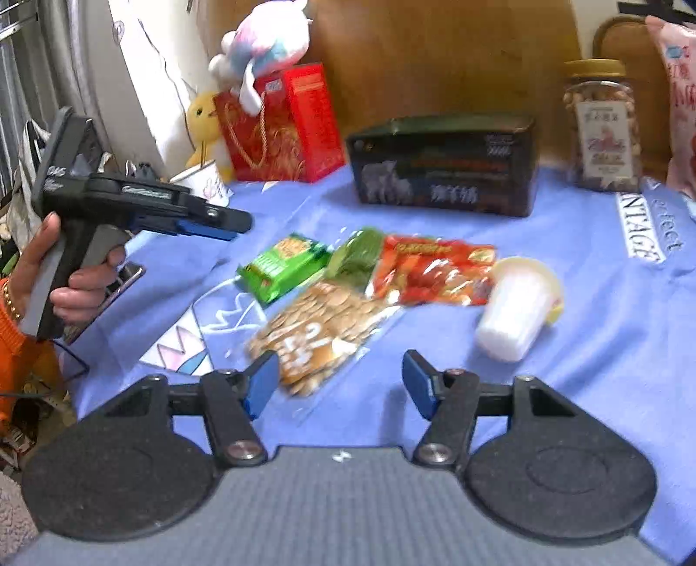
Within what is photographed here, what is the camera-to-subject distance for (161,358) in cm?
23.5

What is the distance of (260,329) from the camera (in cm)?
22.9

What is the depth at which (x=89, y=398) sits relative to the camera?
0.21 meters

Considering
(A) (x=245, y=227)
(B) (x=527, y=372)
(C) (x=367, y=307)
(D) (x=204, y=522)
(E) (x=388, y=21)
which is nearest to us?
(D) (x=204, y=522)

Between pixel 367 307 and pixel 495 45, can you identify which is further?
pixel 495 45

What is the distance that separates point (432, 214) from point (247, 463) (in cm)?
29.8

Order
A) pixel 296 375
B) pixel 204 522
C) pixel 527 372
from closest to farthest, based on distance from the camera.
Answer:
pixel 204 522, pixel 527 372, pixel 296 375

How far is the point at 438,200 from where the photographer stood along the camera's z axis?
12.93 inches

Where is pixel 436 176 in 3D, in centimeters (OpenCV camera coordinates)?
(9.9, -11.0, 31.6)

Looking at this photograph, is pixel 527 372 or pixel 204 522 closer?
pixel 204 522

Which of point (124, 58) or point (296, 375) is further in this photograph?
point (124, 58)

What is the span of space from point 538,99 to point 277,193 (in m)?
0.42

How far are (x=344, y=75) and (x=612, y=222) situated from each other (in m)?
0.50

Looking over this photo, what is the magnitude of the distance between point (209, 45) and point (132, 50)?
0.709ft

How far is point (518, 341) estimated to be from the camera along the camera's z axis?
138 mm

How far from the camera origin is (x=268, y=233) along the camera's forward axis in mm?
370

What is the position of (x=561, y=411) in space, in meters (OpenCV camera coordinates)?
(0.057, 0.033, 0.065)

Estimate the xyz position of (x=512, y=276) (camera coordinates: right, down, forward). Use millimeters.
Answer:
(94, -3, 160)

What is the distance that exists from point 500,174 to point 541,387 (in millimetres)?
251

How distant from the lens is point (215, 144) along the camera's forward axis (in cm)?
61.2

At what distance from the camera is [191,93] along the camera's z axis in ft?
2.41

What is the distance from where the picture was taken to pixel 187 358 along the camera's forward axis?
0.748 feet

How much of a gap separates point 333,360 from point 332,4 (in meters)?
0.58
